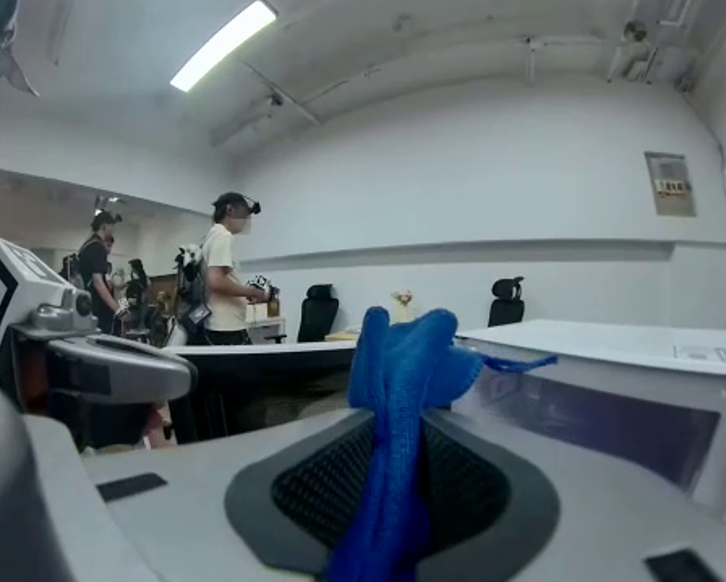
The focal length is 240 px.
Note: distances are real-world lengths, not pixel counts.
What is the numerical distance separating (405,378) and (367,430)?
0.092 ft

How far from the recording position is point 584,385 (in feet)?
0.531

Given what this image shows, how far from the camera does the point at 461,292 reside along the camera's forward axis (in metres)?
1.922

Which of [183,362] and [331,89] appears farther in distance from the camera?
[331,89]

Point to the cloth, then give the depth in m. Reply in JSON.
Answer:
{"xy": [394, 409], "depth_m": 0.099}

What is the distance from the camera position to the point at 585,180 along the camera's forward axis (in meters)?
1.327

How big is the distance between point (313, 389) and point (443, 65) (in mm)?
2634

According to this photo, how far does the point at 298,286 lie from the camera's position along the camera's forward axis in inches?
111.50

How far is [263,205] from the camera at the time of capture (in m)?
3.080

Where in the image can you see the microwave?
(650, 393)

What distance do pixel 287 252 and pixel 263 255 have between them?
1.512 feet

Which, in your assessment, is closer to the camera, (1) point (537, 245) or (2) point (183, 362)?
(2) point (183, 362)

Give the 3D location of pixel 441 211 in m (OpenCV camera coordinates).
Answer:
(0.654, -0.676, 1.930)

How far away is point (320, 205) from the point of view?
258.6 centimetres

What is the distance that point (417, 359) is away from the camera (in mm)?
109

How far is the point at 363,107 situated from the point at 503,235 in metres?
2.021

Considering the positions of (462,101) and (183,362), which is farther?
(462,101)

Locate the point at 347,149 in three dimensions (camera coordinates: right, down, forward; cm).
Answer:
(-19.2, -150.3, 240.8)

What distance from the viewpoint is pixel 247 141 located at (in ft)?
10.055
